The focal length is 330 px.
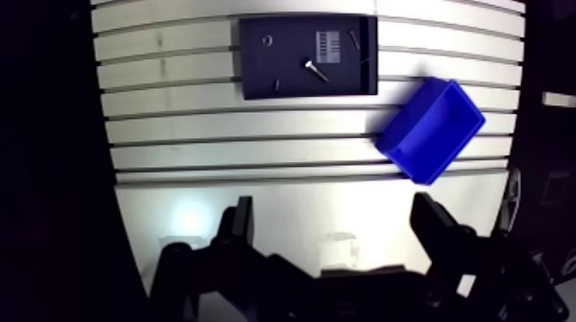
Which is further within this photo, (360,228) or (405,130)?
(360,228)

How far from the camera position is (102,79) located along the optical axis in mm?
494

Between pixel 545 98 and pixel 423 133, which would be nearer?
pixel 423 133

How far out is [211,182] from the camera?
568mm

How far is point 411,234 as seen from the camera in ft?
2.023

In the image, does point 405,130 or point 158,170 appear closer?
point 405,130

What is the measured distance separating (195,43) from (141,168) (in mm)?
242

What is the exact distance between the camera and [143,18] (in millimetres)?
460

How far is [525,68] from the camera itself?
1.362m

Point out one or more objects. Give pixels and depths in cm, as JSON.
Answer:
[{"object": "blue bin", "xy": [432, 128], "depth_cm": 54.2}, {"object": "dark tray", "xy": [261, 73], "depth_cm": 49.7}, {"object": "white barcode label", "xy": [327, 43], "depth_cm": 48.1}]

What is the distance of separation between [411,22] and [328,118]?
0.219 metres

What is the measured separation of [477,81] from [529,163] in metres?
1.614

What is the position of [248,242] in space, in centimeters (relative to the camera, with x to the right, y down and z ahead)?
(-1.1, 3.2, 13.1)

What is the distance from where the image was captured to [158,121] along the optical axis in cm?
52.8

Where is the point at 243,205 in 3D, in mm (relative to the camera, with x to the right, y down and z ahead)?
(-15, 20, 154)

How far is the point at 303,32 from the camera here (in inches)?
18.69

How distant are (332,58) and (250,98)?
0.141 meters

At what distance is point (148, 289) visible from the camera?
654 mm
